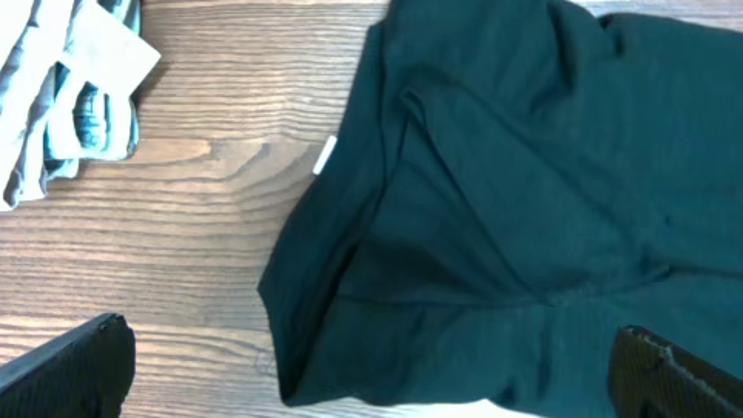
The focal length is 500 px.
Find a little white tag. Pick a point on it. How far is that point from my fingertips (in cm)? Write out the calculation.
Where the fingertips would meet: pixel (369, 344), depth ≈ 9.5 cm
Little white tag: pixel (111, 56), depth ≈ 28.2 cm
Ahead = object depth − fingertip depth = 28.2 − 9.5 = 18.7 cm
Right of the fingertips ≈ -14.8 cm
Down from the fingertips ≈ -9.6 cm
Total distance = √(ahead² + right² + down²) = √(18.7² + (-14.8)² + (-9.6)²) = 25.7 cm
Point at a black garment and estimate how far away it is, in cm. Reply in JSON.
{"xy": [594, 178], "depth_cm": 30.4}
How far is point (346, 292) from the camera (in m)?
0.312
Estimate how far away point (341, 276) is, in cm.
31.2
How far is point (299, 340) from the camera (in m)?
0.311
